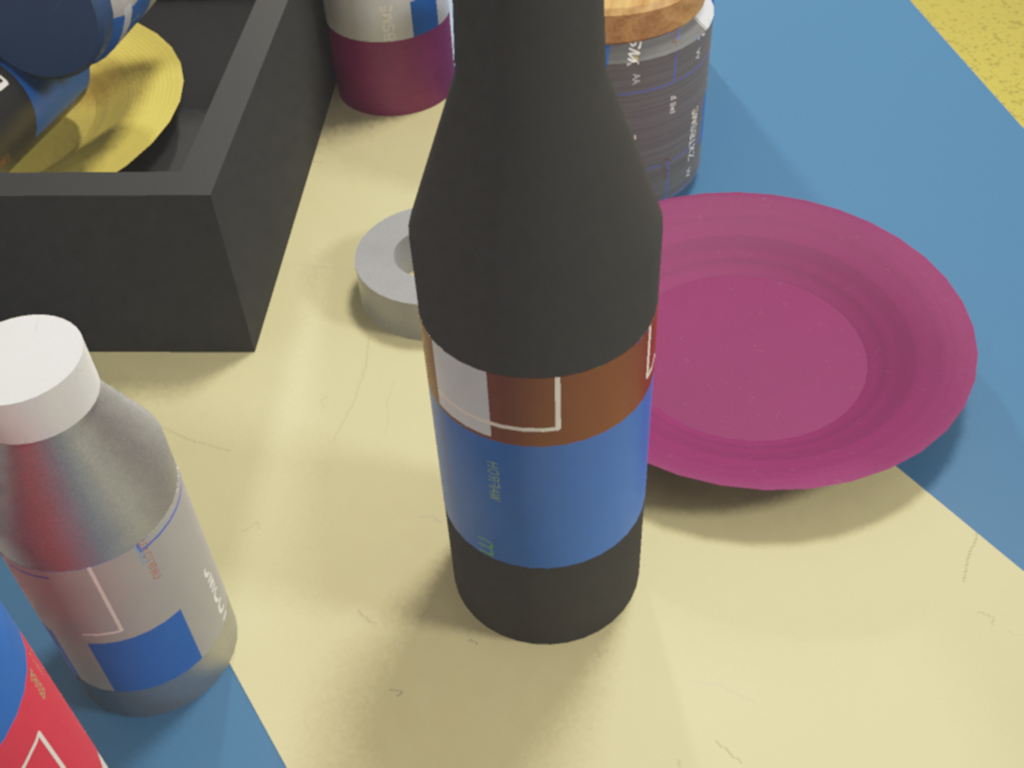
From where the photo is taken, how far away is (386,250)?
1.474ft

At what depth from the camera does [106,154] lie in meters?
0.51

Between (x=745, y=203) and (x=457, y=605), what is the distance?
213 millimetres

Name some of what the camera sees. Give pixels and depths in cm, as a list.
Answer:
- plate [798, 345]: 42.3 cm

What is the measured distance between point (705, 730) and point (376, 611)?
107 millimetres

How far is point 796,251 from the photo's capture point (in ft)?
1.48

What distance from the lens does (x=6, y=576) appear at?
368 mm

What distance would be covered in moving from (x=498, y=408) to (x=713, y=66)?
1.197ft

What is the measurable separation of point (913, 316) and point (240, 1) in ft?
1.39

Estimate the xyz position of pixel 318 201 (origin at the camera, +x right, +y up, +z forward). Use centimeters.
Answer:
(-8.7, 8.2, 50.7)

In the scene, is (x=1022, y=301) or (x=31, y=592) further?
(x=1022, y=301)

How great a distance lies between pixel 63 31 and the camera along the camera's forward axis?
0.46 m

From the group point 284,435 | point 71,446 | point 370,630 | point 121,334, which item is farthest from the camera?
point 121,334

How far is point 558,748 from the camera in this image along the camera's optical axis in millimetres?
318

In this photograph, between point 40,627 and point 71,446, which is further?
point 40,627

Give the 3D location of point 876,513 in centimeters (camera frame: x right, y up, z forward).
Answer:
(12.1, -4.3, 37.2)

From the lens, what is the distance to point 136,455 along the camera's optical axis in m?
0.28

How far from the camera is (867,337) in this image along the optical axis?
42.3cm
